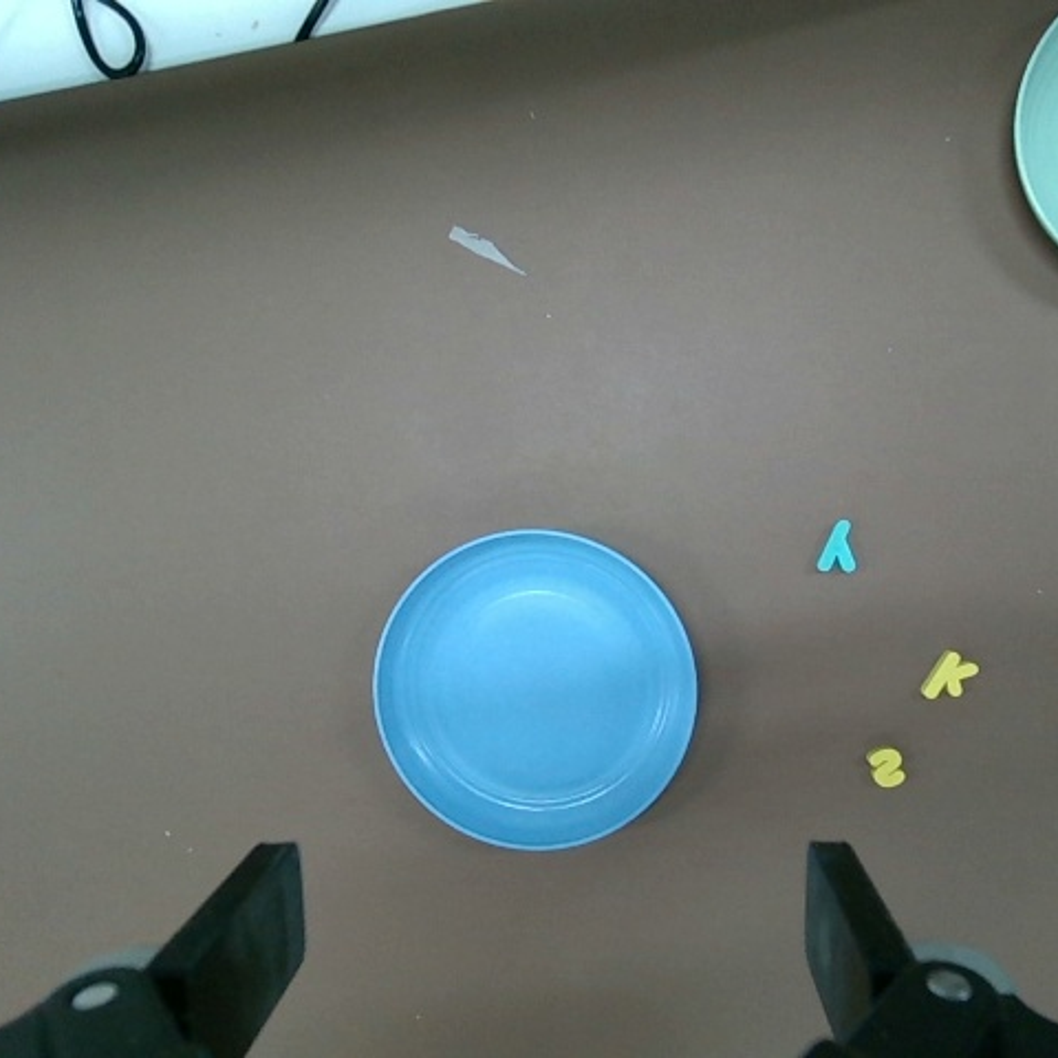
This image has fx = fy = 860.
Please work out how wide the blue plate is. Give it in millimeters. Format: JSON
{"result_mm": 200}
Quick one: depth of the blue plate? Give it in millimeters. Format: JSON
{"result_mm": 539}
